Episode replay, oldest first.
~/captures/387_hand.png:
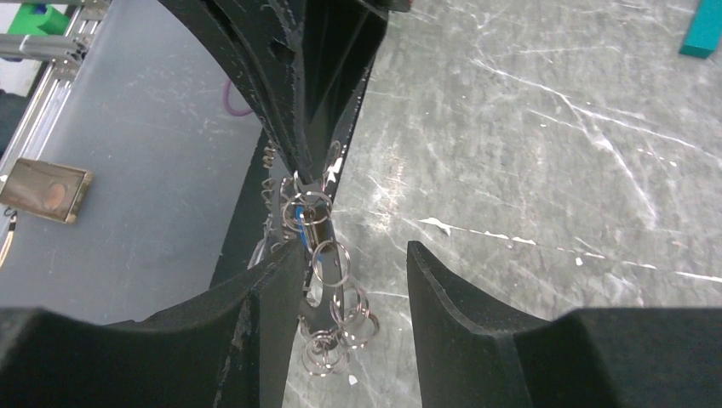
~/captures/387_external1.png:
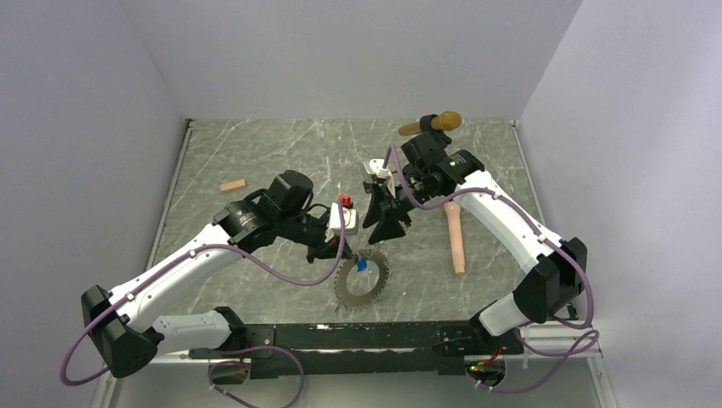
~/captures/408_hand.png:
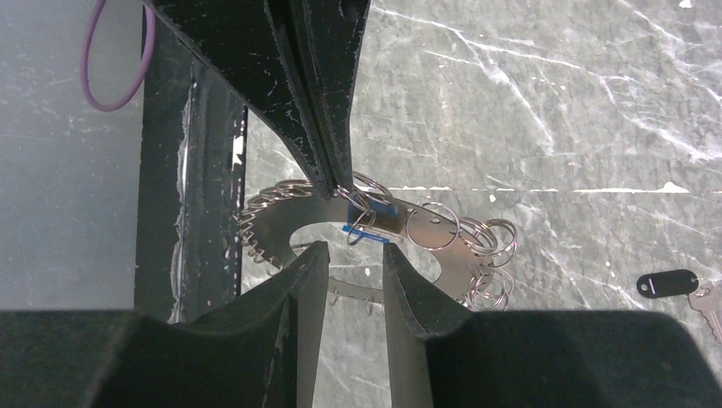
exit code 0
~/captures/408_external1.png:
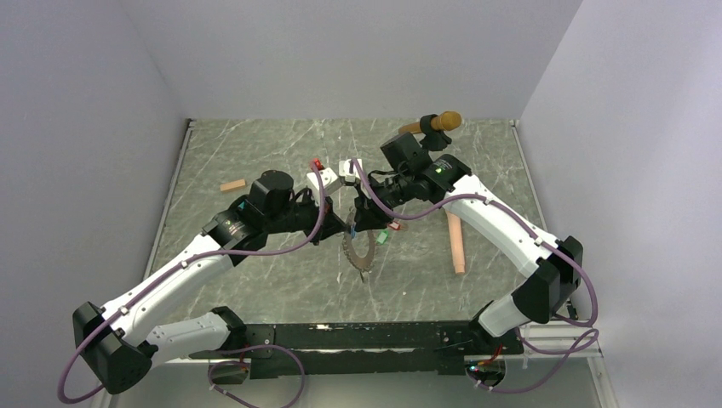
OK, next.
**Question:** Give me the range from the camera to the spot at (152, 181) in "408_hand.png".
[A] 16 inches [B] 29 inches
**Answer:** A

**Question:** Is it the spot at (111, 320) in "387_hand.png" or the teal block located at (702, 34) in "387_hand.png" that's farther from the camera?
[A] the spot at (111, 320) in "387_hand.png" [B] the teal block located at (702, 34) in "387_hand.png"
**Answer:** A

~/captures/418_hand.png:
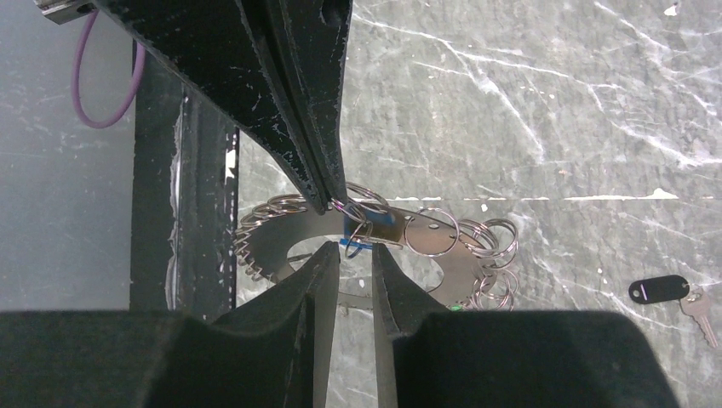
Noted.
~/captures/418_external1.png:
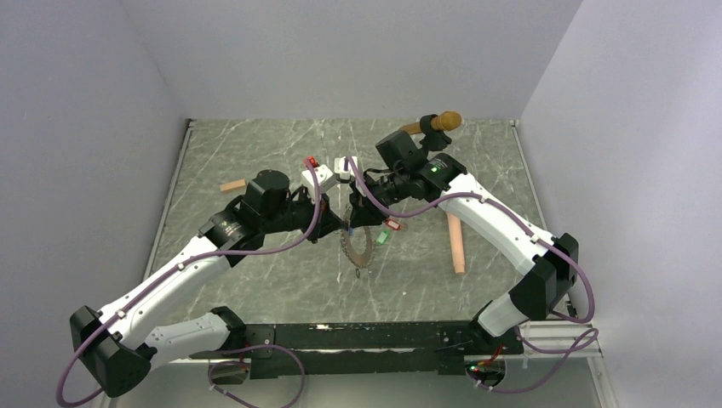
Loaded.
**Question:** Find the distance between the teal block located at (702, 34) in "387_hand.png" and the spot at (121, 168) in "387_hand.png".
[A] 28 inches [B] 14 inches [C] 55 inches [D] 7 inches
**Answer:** A

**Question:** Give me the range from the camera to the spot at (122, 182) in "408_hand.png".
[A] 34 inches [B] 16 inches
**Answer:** B

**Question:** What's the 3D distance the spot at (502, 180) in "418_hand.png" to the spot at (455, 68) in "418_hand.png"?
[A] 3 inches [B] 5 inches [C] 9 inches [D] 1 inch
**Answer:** B

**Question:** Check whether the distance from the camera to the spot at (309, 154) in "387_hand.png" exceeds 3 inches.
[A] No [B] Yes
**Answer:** B

